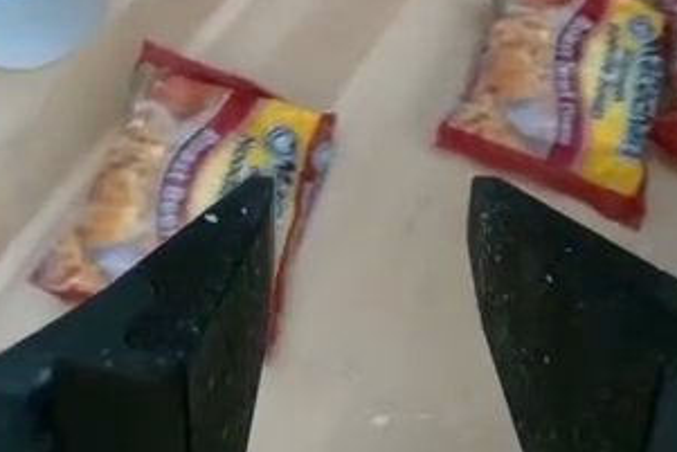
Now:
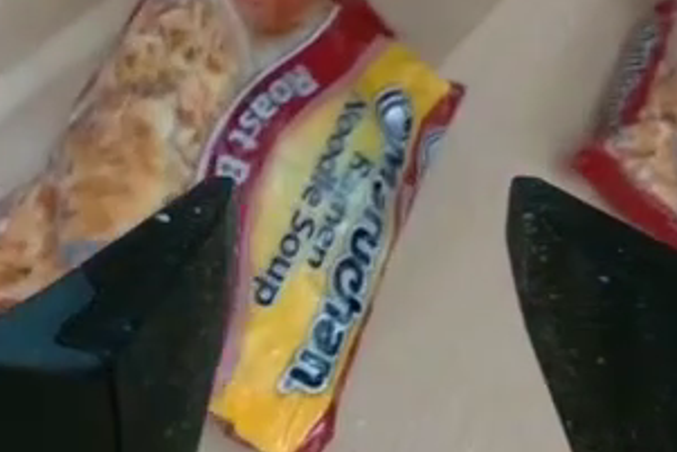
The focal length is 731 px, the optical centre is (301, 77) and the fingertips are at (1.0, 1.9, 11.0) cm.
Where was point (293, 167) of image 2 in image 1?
[210, 184]
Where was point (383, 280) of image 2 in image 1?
[297, 239]
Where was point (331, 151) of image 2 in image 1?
[234, 170]
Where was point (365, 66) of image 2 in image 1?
[253, 118]
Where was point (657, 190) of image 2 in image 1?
[504, 141]
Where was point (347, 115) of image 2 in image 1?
[241, 148]
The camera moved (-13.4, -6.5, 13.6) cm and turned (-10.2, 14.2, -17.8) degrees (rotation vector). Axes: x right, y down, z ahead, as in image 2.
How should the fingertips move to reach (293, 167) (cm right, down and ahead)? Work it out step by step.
In image 1: (210, 184)
Lens distortion: small
With the camera's turn undone = (210, 184) rotated by (10.2, -14.2, 17.8) degrees = (10, -7)
Parallax in x = 10 - 293 = -283 px
Pixels from centre = 10 - 301 = -291 px
Depth = (focal length × move right - pixels from centre × move ahead) / parallax = (731 × (-13.4) - (-291) × 13.6) / (-283) = (-9795.4 - (-3957.6)) / (-283) = -5837.8 / (-283) = 20.6 cm
Right of the camera = (x - centre x) × depth / focal length = (293 - 301) × 20.6 / 731 = -0.2 cm
Down from the camera = (y - centre y) × depth / focal length = (167 - 77) × 20.6 / 731 = 2.5 cm
From the fingertips = (right, down, depth) - fingertips = (-0.2, 2.5, 20.6) - (1.0, 1.9, 11.0) = (-1.2, 0.6, 9.6) cm
Would the fingertips close on that exact spot? no
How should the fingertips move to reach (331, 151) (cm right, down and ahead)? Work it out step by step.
In image 1: (234, 170)
Lens distortion: small
With the camera's turn undone = (234, 170) rotated by (10.2, -14.2, 17.8) degrees = (40, -13)
Parallax in x = 40 - 331 = -291 px
Pixels from centre = 40 - 301 = -261 px
Depth = (focal length × move right - pixels from centre × move ahead) / parallax = (731 × (-13.4) - (-261) × 13.6) / (-291) = (-9795.4 - (-3549.6)) / (-291) = -6245.8 / (-291) = 21.5 cm
Right of the camera = (x - centre x) × depth / focal length = (331 - 301) × 21.5 / 731 = 0.9 cm
Down from the camera = (y - centre y) × depth / focal length = (151 - 77) × 21.5 / 731 = 2.2 cm
From the fingertips = (right, down, depth) - fingertips = (0.9, 2.2, 21.5) - (1.0, 1.9, 11.0) = (-0.1, 0.3, 10.5) cm
Would the fingertips close on that exact spot? no
